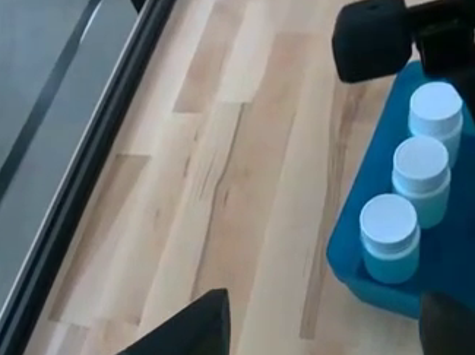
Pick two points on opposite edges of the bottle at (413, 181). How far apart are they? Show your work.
Real size ≈ 4.0 cm
Opposite edges: (391, 180), (450, 184)
Size in the image = √((450 − 391)² + (184 − 180)²) = 59 px
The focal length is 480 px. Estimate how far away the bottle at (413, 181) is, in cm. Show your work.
Distance = focal length × real size / size in the image = 480 × 4.0 / 59 = 32.5 cm
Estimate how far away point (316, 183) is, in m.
0.410
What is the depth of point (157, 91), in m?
0.508
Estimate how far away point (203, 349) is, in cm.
8.2
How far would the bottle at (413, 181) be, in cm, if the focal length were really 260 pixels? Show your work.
Distance = focal length × real size / size in the image = 260 × 4.0 / 59 = 17.6 cm
